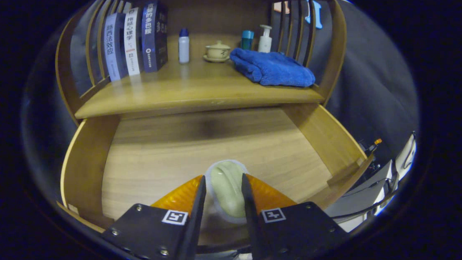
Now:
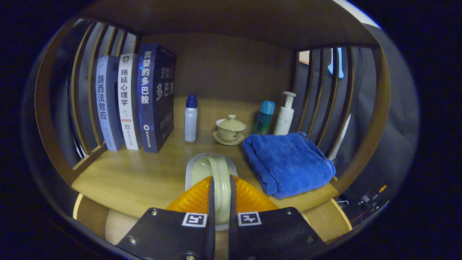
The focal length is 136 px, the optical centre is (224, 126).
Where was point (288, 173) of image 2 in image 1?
[268, 63]
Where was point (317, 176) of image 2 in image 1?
[296, 72]
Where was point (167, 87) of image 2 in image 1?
[163, 26]
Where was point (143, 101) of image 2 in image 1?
[146, 32]
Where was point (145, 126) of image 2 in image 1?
[147, 49]
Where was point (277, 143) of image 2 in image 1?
[258, 53]
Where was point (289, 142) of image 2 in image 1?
[269, 55]
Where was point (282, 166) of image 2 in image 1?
[262, 59]
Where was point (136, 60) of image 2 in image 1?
[141, 10]
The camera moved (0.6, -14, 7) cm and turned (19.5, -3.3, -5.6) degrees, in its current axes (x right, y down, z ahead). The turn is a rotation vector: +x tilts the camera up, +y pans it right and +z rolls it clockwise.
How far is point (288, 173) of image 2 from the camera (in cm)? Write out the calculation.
Same point in image 1: (268, 63)
Lens distortion: too large to triangulate
Depth by eye ≈ 19.5 cm
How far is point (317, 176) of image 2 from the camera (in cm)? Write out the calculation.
Same point in image 1: (296, 72)
Lens distortion: too large to triangulate
Depth by eye ≈ 19.6 cm
